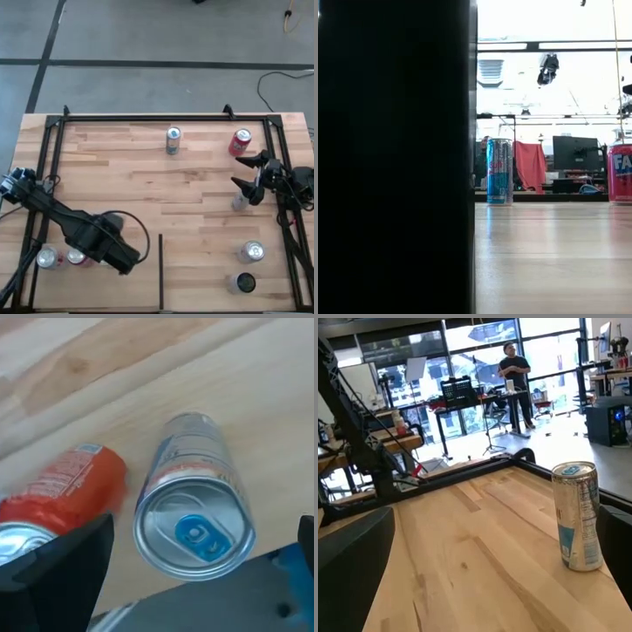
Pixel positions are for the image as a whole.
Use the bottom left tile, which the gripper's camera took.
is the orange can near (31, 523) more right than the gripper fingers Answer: No
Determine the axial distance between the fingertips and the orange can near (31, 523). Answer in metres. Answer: 0.019 m
